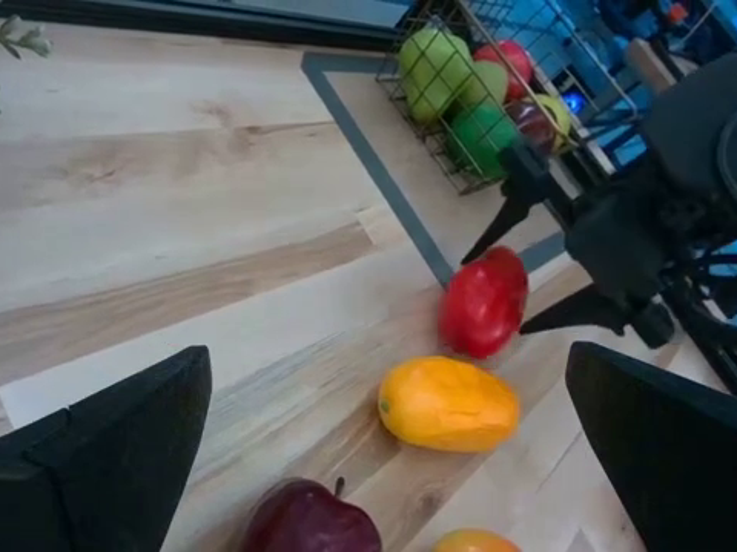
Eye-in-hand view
Q1. Need to align with the dark red apple located at (303, 522): what's my horizontal and vertical correction, in cm? Answer in JSON. Positive means right and up.
A1. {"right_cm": -2.8, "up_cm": -11.3}

Q2. How far sideways must you move the gripper to be aligned with the red fruit located at (484, 301), in cm? Answer in JSON. Positive means right.
A2. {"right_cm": 9.1}

Q3. What forward distance along the tool axis separates the fingertips from the red fruit located at (484, 301), in cm? Answer in JSON.
A3. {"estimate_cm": 24.0}

